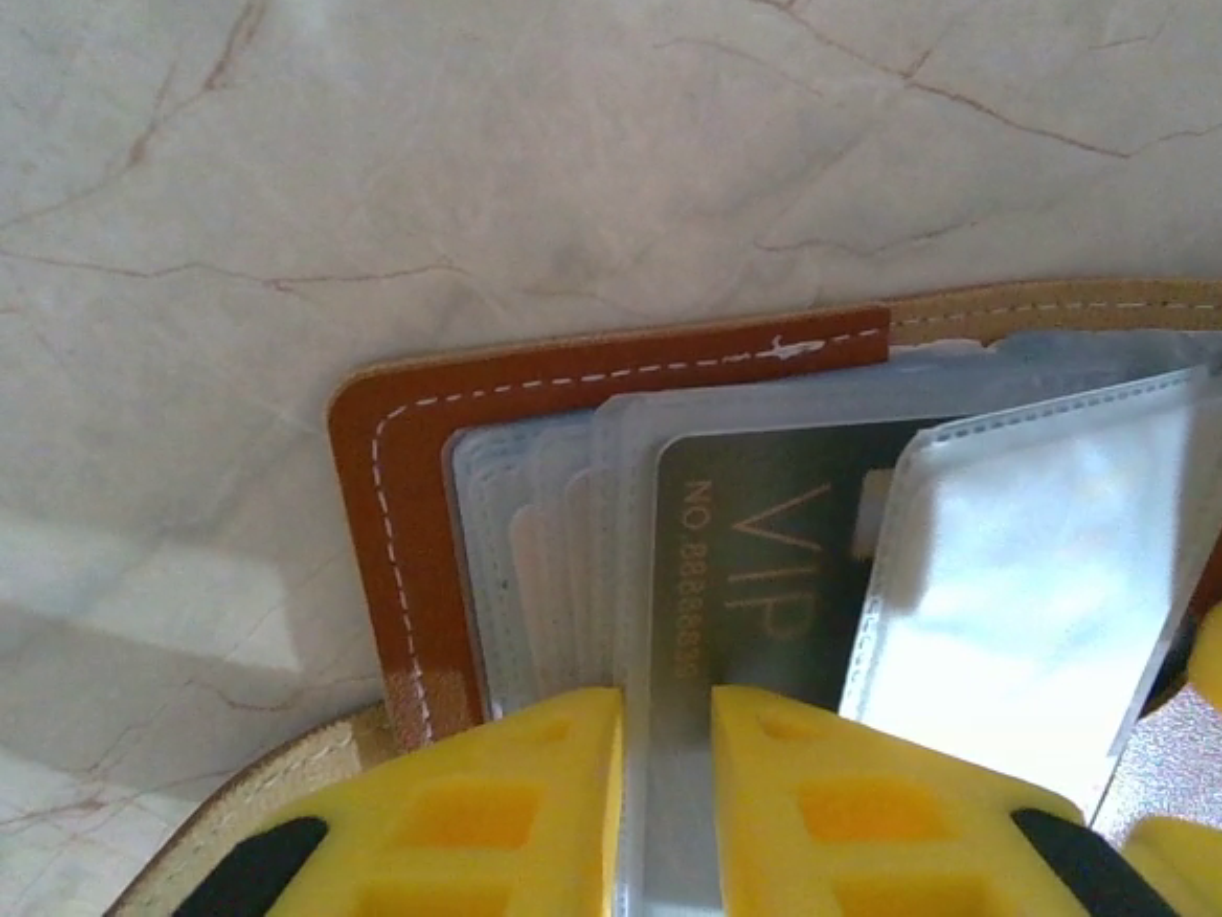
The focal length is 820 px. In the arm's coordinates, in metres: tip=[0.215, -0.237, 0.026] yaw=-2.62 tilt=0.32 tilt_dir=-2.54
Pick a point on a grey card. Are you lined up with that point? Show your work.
Grey card: at (752, 541)
Where the gripper would land: (664, 728)
Error right in the image ≈ 0.009 m
Error up in the image ≈ 0.025 m
Image right, in the arm's axes = (cos(yaw), sin(yaw)) = (cos(-2.62), sin(-2.62)) = (-0.867, -0.498)
Image up, in the arm's axes = (-sin(yaw), cos(yaw)) = (0.498, -0.867)
Move = error right * image right + error up * image up = 0.009 * (-0.867, -0.498) + 0.025 * (0.498, -0.867) = (0.005, -0.026) m
Goal = tip + move = (0.215, -0.237) + (0.005, -0.026) = (0.220, -0.263) m
Length of the move = sqrt(0.005^2 + (-0.026)^2) = 0.026 m
Lined up (within 0.02 m)? 0.026 >= 0.02, so no
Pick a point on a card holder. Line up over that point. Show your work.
Card holder: at (586, 384)
Where the gripper would land: (664, 728)
Error right in the image ≈ -0.005 m
Error up in the image ≈ 0.040 m
Image right, in the arm's axes = (cos(yaw), sin(yaw)) = (cos(-2.62), sin(-2.62)) = (-0.867, -0.498)
Image up, in the arm's axes = (-sin(yaw), cos(yaw)) = (0.498, -0.867)
Move = error right * image right + error up * image up = -0.005 * (-0.867, -0.498) + 0.040 * (0.498, -0.867) = (0.024, -0.032) m
Goal = tip + move = (0.215, -0.237) + (0.024, -0.032) = (0.239, -0.269) m
Length of the move = sqrt(0.024^2 + (-0.032)^2) = 0.040 m
Lined up before moving (within 0.02 m)? 0.040 >= 0.02, so no
